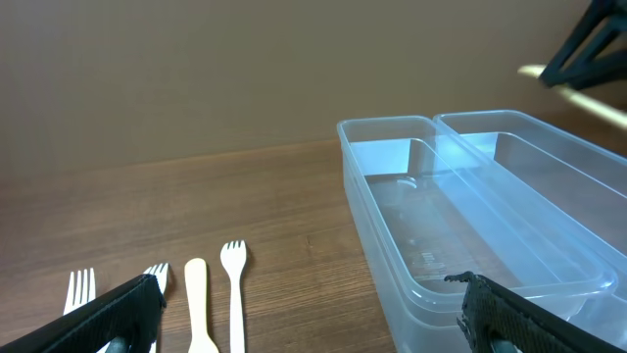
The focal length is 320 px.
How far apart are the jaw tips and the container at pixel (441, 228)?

About 0.332m

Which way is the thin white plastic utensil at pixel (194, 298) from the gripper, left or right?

Left

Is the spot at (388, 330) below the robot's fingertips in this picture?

Yes

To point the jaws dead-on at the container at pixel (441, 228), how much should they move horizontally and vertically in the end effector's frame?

Right 0.155m; down 0.154m

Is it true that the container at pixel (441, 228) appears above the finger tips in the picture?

Yes

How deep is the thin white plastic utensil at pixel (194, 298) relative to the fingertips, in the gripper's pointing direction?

About 0.153m

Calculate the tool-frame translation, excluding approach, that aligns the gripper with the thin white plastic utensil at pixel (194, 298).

Left 0.116m; down 0.169m

